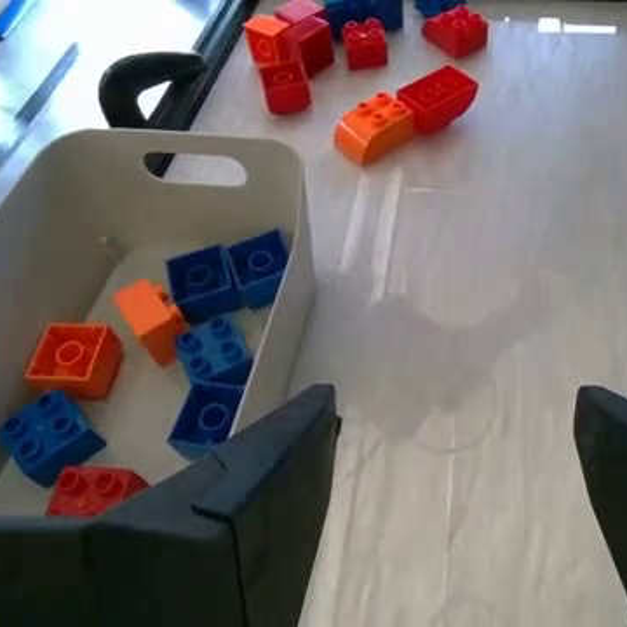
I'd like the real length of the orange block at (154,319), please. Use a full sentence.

Taking its longest dimension, the orange block at (154,319) measures about 3.8 centimetres.

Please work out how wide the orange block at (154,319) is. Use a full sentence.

The breadth of the orange block at (154,319) is about 2.4 centimetres.

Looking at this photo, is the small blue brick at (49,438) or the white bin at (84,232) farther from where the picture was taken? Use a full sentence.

Measured from the camera, the farther of the small blue brick at (49,438) and the white bin at (84,232) is the white bin.

